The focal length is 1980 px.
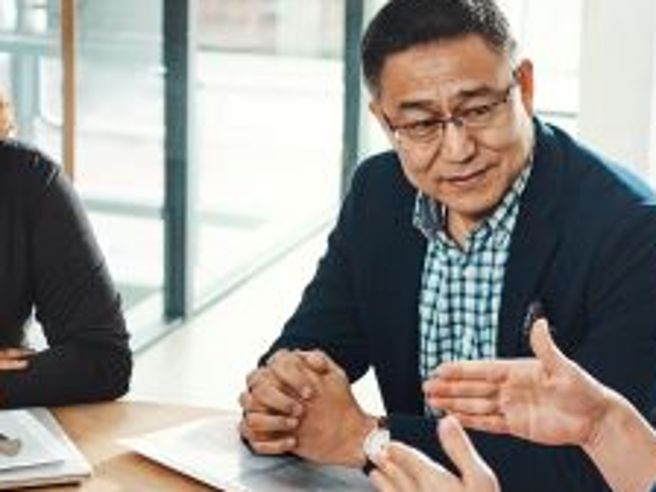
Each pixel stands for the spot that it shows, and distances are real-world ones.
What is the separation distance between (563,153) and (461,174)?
0.16 metres

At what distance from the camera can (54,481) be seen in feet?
7.67

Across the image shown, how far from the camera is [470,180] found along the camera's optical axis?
267 centimetres

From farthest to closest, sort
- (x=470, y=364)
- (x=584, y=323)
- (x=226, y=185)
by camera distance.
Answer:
(x=226, y=185) > (x=584, y=323) > (x=470, y=364)

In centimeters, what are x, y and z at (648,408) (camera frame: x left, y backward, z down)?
(-41, -256, 21)

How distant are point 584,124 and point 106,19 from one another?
1770mm

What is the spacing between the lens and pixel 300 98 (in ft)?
19.2

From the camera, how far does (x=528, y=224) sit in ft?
8.75

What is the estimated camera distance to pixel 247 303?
581 centimetres

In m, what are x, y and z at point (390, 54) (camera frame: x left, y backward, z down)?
(-0.08, -2.68, -0.26)

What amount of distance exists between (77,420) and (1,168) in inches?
21.8

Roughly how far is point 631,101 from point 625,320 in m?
1.32

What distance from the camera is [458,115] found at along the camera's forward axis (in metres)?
2.65

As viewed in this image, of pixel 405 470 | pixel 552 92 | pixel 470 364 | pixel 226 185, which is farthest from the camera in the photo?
pixel 226 185

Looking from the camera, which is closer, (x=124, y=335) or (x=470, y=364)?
(x=470, y=364)

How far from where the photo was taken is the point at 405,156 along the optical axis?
2694 millimetres

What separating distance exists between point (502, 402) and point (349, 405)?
26cm

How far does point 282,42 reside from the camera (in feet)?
18.6

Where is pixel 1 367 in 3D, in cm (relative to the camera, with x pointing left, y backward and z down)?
(44, -265, 16)

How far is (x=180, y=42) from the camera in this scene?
5.32 metres

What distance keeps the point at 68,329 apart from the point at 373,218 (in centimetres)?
47

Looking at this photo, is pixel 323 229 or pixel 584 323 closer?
pixel 584 323

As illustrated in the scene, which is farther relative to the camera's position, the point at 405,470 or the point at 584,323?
the point at 584,323
